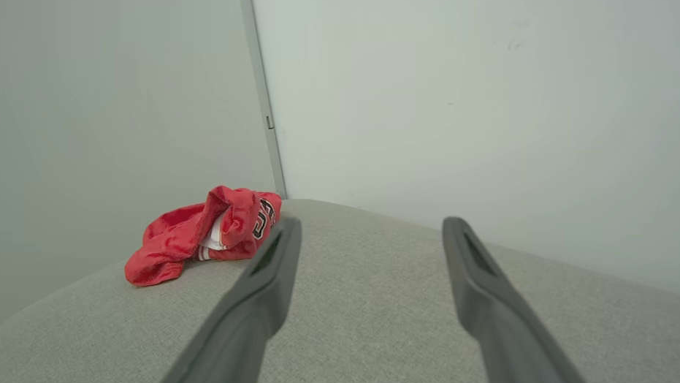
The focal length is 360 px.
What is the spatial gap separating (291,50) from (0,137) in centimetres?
59.0

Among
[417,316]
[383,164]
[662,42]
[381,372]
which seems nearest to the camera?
[381,372]

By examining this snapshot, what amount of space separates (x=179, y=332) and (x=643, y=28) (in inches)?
25.46

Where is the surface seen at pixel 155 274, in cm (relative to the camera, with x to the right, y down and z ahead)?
(-22.7, 10.2, 45.0)

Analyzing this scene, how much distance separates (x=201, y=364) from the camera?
6.6cm

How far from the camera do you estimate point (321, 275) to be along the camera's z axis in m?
0.414

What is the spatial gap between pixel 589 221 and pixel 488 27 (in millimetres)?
345

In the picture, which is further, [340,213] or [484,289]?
[340,213]

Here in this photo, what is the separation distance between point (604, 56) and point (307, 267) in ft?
1.598

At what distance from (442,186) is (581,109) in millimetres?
273

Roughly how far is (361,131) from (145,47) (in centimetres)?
48.4

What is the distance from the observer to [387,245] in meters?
0.478

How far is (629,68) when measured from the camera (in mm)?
443

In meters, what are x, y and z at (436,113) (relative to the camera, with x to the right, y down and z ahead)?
(0.181, -0.146, 0.664)

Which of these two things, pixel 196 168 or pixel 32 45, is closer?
pixel 32 45

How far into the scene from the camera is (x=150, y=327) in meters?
0.365

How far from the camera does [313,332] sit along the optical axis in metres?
0.323

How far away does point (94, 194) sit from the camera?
755 mm

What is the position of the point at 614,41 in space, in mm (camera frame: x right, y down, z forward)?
(365, -201, 447)

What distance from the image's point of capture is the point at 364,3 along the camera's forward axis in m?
0.710

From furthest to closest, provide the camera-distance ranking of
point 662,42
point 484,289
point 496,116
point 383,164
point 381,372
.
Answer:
point 383,164 → point 496,116 → point 662,42 → point 381,372 → point 484,289

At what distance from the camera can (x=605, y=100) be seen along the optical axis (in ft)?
1.542

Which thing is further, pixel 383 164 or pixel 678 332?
pixel 383 164
